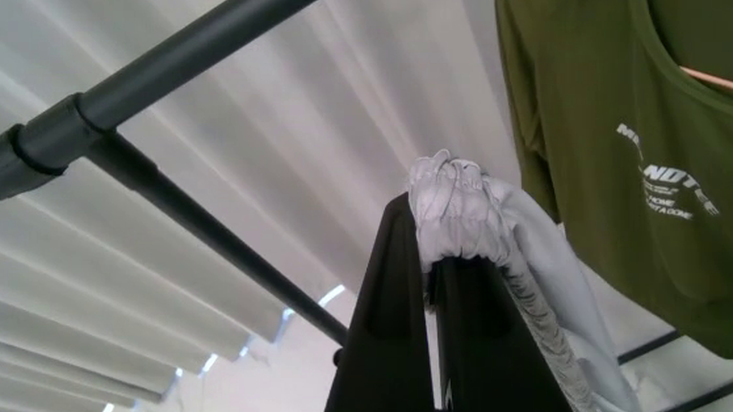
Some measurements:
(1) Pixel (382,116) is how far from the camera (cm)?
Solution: approximately 106.1 cm
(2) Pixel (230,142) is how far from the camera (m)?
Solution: approximately 1.024 m
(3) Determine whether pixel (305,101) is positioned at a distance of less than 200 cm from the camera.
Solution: yep
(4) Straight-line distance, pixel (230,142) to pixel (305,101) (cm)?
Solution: approximately 20.2 cm
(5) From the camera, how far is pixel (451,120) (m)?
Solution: approximately 1.120 m
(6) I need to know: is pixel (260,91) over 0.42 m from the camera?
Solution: yep
